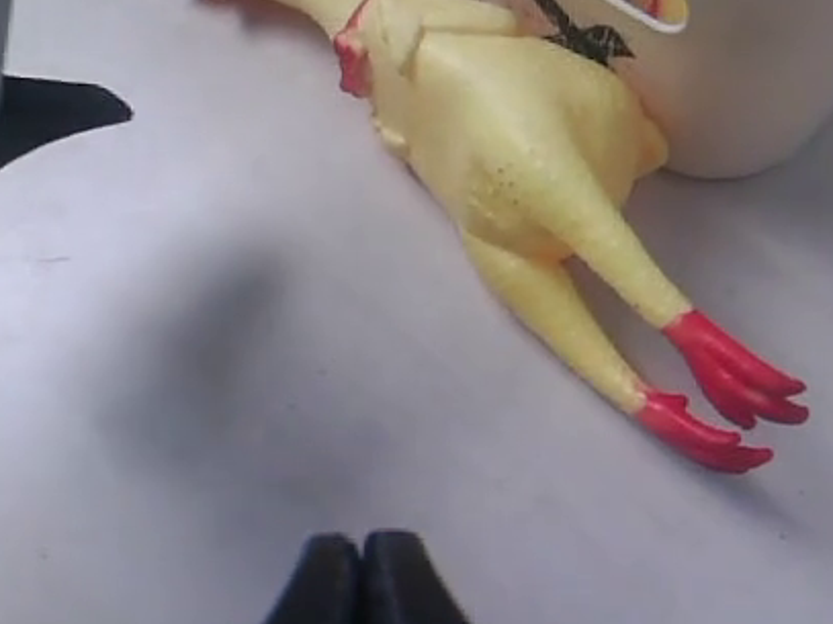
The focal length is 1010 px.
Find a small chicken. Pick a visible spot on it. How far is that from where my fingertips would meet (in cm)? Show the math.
Where the fingertips would meet: pixel (373, 620), depth: about 12.0 cm
Small chicken: pixel (531, 140), depth: about 34.3 cm
Forward = object depth - fingertip depth = 34.3 - 12.0 = 22.3 cm
Right of the fingertips: about 5.6 cm
Down from the fingertips: about -10.1 cm
Total distance = sqrt(forward^2 + right^2 + down^2) = sqrt(22.3^2 + 5.6^2 + (-10.1)^2) = 25.1 cm
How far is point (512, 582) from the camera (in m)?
0.373
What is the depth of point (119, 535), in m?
0.401
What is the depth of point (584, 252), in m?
0.337
